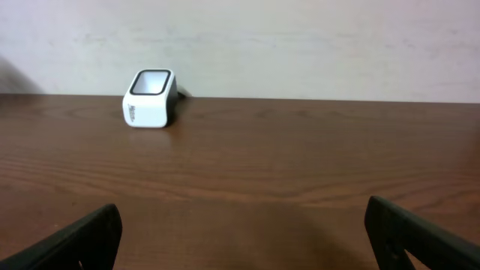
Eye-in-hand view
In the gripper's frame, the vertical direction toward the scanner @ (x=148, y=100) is down.
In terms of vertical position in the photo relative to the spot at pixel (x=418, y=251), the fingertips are further up.
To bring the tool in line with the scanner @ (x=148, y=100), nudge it left.
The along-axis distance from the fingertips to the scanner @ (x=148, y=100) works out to 36.9 cm.
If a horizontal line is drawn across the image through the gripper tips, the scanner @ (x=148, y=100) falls above it.
